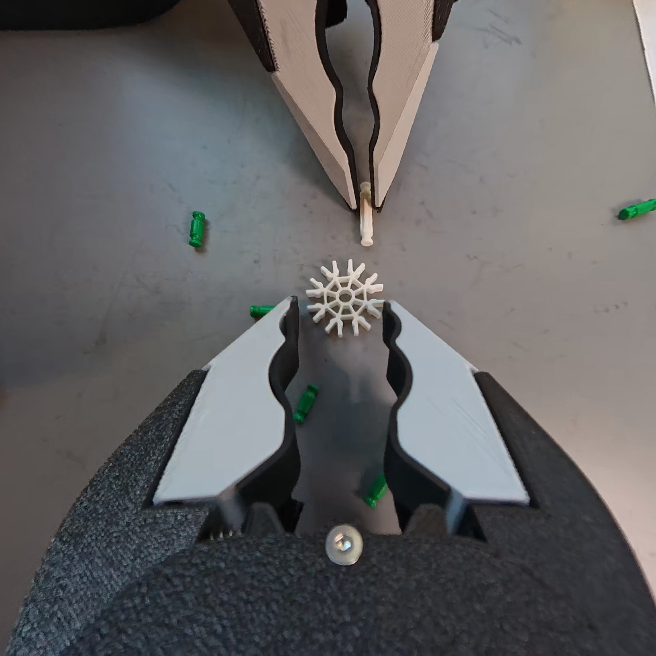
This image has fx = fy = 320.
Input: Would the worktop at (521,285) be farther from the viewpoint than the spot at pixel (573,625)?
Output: yes
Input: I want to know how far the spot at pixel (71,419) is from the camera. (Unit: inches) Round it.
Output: 6 in
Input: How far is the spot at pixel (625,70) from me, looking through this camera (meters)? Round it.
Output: 0.18 m
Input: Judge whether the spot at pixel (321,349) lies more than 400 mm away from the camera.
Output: no
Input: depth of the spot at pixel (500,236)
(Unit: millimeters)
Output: 164 mm
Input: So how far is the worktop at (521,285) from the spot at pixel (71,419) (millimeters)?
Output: 226 mm
